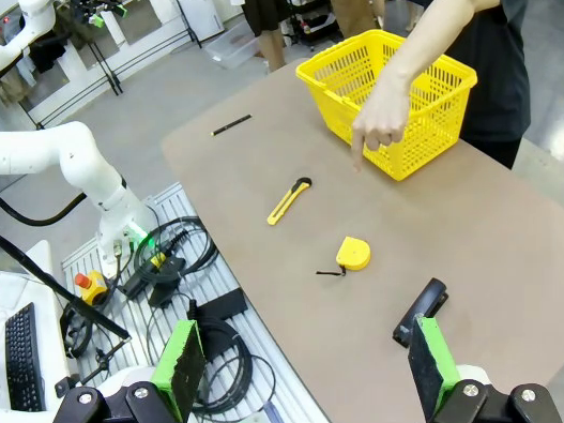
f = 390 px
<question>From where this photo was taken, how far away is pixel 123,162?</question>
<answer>roughly 2.94m</answer>
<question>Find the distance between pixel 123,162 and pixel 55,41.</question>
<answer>roughly 1.77m</answer>
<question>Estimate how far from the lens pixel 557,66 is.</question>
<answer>roughly 2.25m</answer>
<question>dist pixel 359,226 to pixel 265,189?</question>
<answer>roughly 0.26m</answer>
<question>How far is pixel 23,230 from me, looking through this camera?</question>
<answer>roughly 2.86m</answer>
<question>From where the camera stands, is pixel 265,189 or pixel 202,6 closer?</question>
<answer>pixel 265,189</answer>
